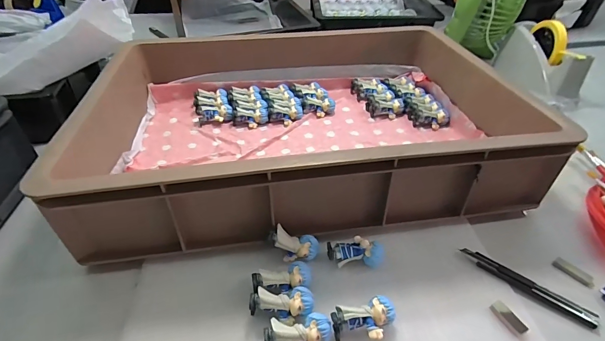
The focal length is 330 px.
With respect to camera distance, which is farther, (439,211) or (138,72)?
(138,72)

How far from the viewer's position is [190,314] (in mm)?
344

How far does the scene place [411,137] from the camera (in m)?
0.570

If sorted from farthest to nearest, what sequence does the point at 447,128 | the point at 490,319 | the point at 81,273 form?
the point at 447,128, the point at 81,273, the point at 490,319

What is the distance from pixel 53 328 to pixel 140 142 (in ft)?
0.949

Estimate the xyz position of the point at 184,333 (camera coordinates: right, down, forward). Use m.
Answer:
(-0.118, 0.163, 0.331)

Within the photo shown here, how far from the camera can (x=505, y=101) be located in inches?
17.87

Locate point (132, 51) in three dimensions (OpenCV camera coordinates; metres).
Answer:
(-0.289, -0.201, 0.559)

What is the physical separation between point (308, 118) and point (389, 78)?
20.7 cm

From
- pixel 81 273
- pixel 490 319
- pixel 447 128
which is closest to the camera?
pixel 490 319

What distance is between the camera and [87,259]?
1.232 feet

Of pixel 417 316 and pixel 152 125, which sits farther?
pixel 152 125

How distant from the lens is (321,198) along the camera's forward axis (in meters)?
0.411

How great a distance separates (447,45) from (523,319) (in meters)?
0.435

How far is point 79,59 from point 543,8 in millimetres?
1136

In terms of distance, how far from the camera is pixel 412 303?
35.3cm

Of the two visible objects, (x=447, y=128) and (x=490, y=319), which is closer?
(x=490, y=319)

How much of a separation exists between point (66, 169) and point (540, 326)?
0.503 meters

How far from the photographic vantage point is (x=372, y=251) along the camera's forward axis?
1.217ft

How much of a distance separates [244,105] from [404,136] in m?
0.292

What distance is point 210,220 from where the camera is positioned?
38.8cm

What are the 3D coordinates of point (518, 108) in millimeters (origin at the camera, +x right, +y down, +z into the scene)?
(283, -82, 434)

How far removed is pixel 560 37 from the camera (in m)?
0.645
